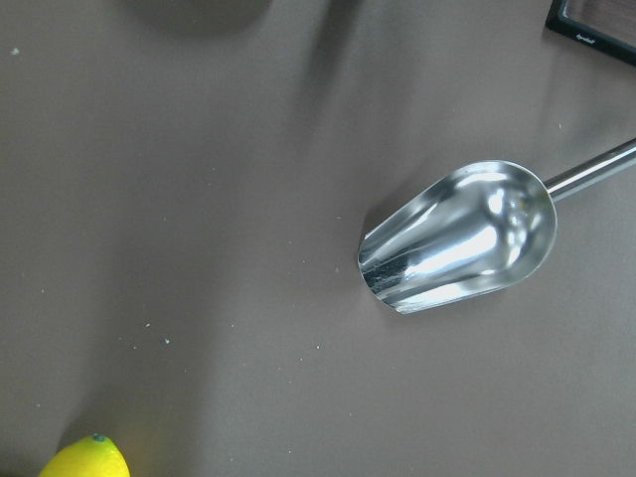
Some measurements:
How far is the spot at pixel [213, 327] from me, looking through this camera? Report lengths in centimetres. 36.1
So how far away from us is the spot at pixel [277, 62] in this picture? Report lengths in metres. 0.363
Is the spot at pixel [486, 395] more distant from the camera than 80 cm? no
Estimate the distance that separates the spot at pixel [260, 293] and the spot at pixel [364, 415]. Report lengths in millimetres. 131
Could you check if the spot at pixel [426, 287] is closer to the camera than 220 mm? no
